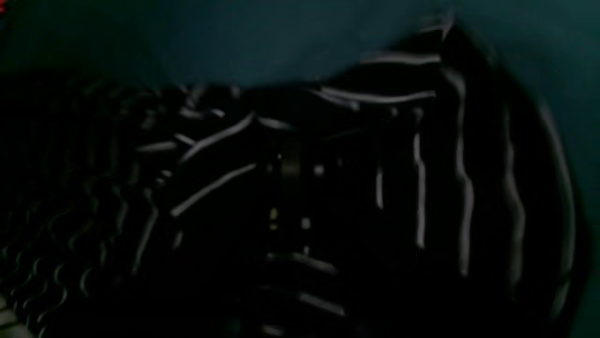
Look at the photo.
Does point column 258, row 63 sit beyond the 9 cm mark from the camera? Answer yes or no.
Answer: yes
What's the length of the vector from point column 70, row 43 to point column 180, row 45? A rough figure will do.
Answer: 12 cm
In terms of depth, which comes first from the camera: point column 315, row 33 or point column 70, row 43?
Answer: point column 315, row 33
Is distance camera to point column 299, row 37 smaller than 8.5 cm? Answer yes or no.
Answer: no
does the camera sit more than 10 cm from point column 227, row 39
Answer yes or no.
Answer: yes
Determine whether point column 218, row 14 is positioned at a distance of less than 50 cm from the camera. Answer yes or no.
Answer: yes
